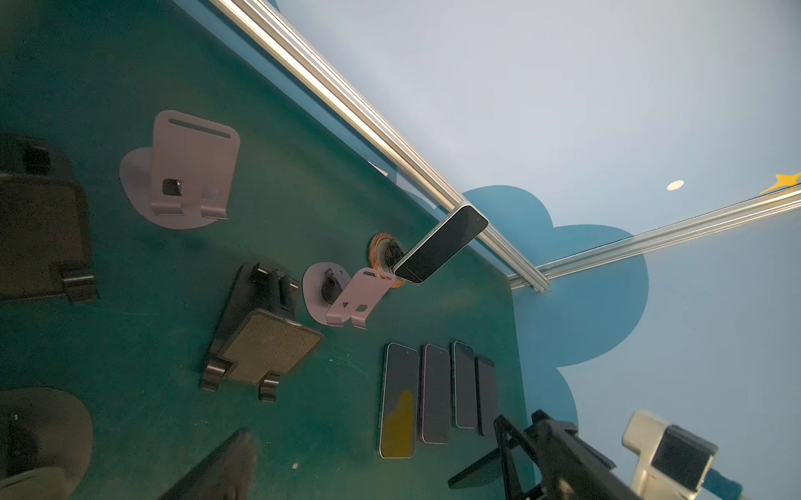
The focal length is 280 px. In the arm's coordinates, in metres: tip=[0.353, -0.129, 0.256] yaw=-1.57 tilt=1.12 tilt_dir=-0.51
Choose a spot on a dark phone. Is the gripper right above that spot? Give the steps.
Dark phone: at (435, 398)
Spot straight below the gripper: (195, 426)
Offset right in the picture ~ 0.346 m
Offset up in the picture ~ 0.032 m
Picture right, in the arm's axes = (cos(yaw), sin(yaw)) = (cos(-1.57), sin(-1.57)) = (0.001, -1.000)
Picture up, in the arm's axes = (-sin(yaw), cos(yaw)) = (1.000, 0.001)
Move = offset right * picture right + offset up * picture up = 0.346 * (0.001, -1.000) + 0.032 * (1.000, 0.001) = (0.032, -0.346) m
Target = tip + move = (0.353, -0.129) + (0.032, -0.346) = (0.385, -0.475) m
Distance to move = sqrt(0.032**2 + (-0.346)**2) = 0.347 m
Lined up (within 0.02 m)? 0.347 >= 0.02, so no
